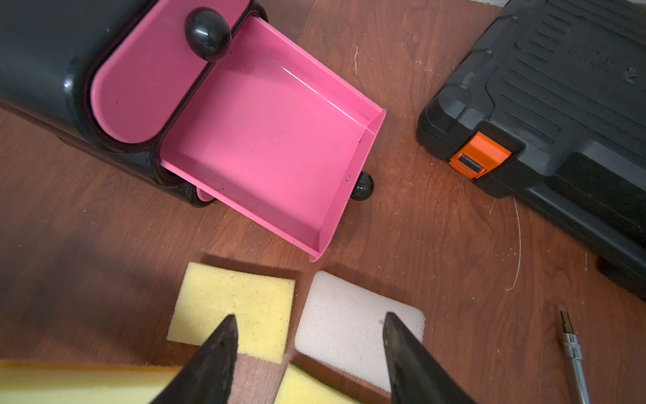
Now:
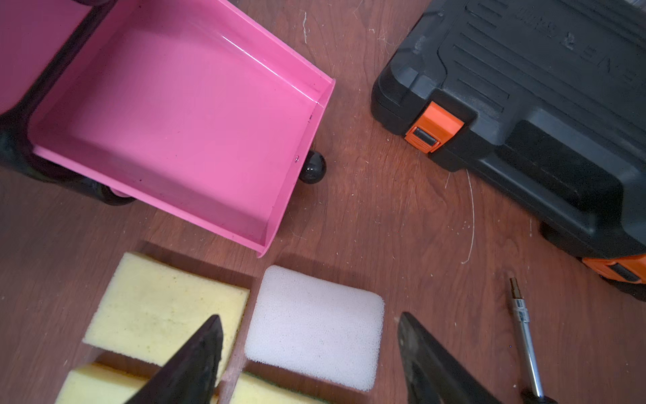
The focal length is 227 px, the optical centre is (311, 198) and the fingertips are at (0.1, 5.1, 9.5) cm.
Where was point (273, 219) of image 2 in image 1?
[324, 228]
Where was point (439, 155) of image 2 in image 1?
[484, 181]
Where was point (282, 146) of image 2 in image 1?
[334, 166]
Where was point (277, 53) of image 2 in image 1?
[336, 86]
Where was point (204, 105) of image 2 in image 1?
[274, 129]
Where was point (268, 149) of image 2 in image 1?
[323, 168]
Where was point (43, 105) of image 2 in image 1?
[169, 130]
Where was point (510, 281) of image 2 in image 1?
[561, 315]
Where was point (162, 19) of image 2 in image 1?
[246, 61]
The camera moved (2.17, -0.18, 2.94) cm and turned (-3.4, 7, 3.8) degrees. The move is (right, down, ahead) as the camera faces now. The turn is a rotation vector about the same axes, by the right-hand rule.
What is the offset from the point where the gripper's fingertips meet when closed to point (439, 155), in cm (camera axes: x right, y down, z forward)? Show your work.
Same point in image 1: (484, 181)
Lens distortion: small
Corrected for the turn = (484, 181) rotated by (3.4, -7, -3.8) degrees = (443, 159)
Parallax in x = 443 − 439 = 4 px, too small to triangulate
Depth ≈ 25.0 cm
Right of the camera ≈ 14.1 cm
Down from the camera ≈ -4.5 cm
Offset = (right, down, depth) − fingertips = (14.1, -4.5, 25.0) − (0.1, 5.1, 9.5) = (14.0, -9.6, 15.5) cm
If I closed now, would that point be between the fingertips? no
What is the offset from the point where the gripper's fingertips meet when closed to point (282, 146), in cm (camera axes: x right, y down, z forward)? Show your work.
Same point in image 1: (334, 166)
Lens distortion: small
Corrected for the turn = (334, 166) rotated by (3.4, -7, -3.8) degrees = (304, 152)
Parallax in x = 304 − 282 = 22 px
Pixels from centre = 304 − 311 = -7 px
Depth = (focal length × move right − pixels from centre × move ahead) / parallax = (227 × 2.17 − (-7) × 2.94) / 22 = (492.59 − (-20.58)) / 22 = 513.17 / 22 = 23.3 cm
Right of the camera ≈ -3.0 cm
Down from the camera ≈ -5.0 cm
Offset = (right, down, depth) − fingertips = (-3.0, -5.0, 23.3) − (0.1, 5.1, 9.5) = (-3.1, -10.1, 13.8) cm
If I closed now, would that point be between the fingertips? no
